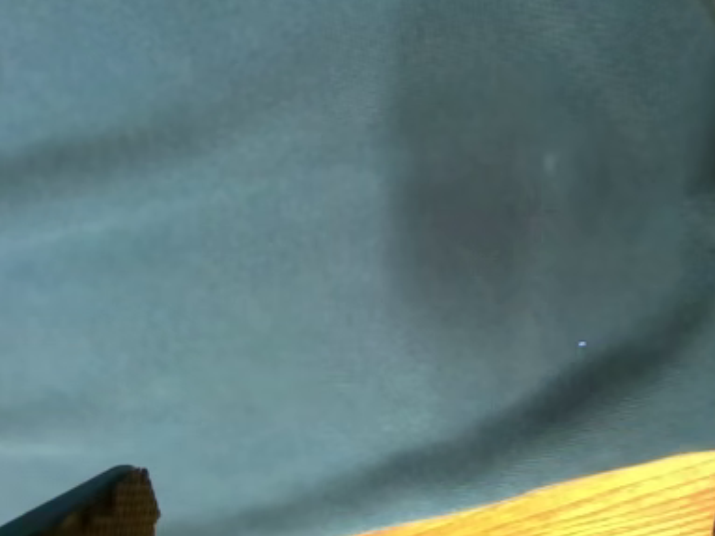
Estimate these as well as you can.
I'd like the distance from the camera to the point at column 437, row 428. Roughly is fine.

19cm or so.

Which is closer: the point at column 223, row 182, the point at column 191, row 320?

Should be the point at column 223, row 182.

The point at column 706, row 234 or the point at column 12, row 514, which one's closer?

The nearer one is the point at column 706, row 234.

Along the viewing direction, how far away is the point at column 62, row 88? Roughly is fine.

Its depth is about 17cm.

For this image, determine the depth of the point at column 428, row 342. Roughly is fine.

It's about 17cm away.

